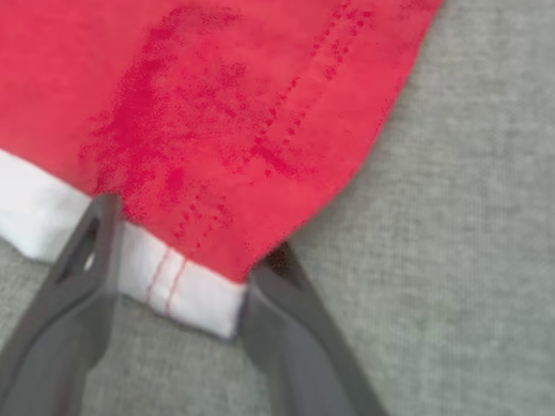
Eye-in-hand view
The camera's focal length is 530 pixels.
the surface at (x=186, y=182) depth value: 110 millimeters
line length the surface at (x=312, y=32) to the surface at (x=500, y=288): 71 millimeters
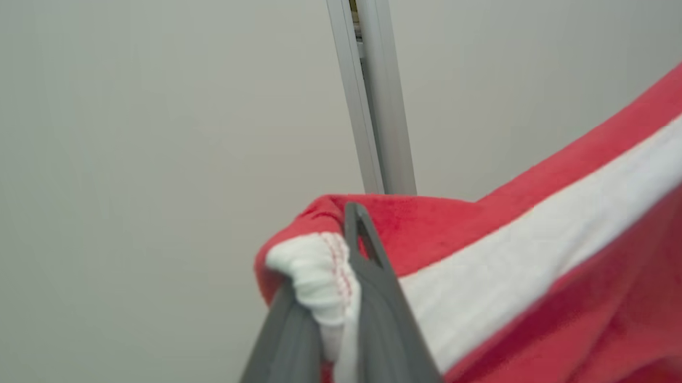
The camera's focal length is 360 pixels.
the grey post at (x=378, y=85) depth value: 482 millimeters
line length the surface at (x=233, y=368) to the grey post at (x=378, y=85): 428 millimeters
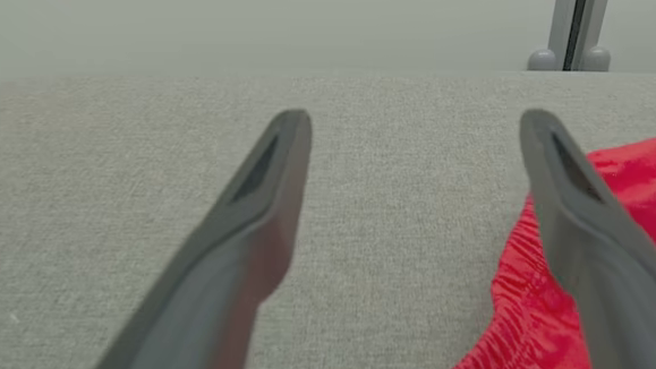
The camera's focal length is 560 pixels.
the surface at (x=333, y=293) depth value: 251 millimeters
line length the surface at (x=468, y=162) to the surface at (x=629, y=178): 93 millimeters
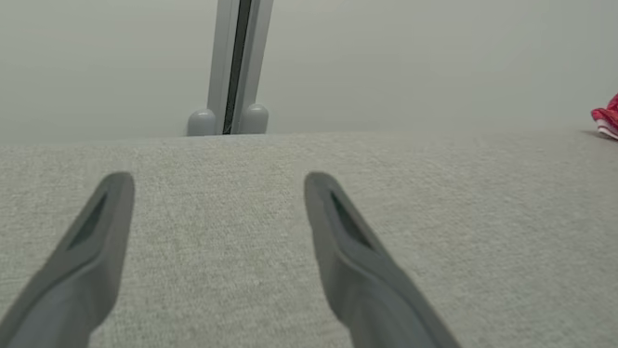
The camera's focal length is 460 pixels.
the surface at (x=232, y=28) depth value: 608 millimeters
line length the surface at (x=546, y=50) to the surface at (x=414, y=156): 699 millimeters
